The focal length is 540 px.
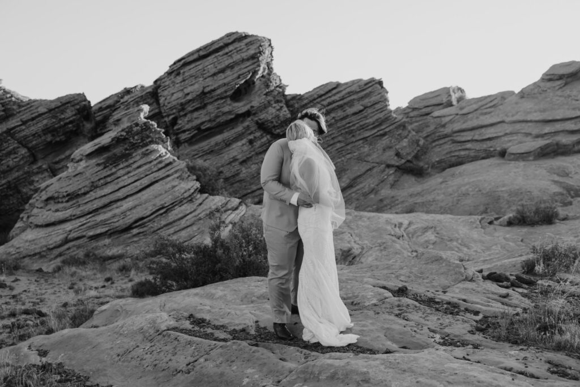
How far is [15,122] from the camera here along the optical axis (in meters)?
28.2

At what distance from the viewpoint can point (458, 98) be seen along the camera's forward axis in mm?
37094

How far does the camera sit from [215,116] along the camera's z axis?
96.8 feet

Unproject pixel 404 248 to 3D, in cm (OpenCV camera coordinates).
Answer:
(348, 167, 1638)

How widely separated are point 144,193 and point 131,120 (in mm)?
4400

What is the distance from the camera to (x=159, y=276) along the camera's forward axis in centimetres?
1275

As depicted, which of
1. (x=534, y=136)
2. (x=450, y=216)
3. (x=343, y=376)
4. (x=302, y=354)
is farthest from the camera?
(x=534, y=136)

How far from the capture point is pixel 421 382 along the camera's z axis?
4.27 m

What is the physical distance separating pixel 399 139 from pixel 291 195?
26.2 metres

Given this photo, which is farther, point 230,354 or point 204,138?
point 204,138

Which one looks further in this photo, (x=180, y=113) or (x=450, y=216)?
(x=180, y=113)

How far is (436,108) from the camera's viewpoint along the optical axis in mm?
35250

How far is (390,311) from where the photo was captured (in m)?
6.81

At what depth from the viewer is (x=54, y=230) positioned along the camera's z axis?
19.3 m

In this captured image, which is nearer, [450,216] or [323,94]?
[450,216]

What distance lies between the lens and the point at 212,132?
29.8 m

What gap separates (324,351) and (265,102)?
25690mm

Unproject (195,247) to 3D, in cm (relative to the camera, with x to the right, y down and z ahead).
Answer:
(-221, 127, 1251)

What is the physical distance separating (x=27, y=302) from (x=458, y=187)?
18.2 meters

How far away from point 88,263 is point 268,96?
16014mm

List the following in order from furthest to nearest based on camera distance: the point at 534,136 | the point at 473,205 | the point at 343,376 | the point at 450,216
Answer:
1. the point at 534,136
2. the point at 473,205
3. the point at 450,216
4. the point at 343,376

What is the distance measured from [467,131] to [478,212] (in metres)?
10.5

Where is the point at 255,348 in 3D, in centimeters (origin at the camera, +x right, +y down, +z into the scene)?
(-37, 164, 571)
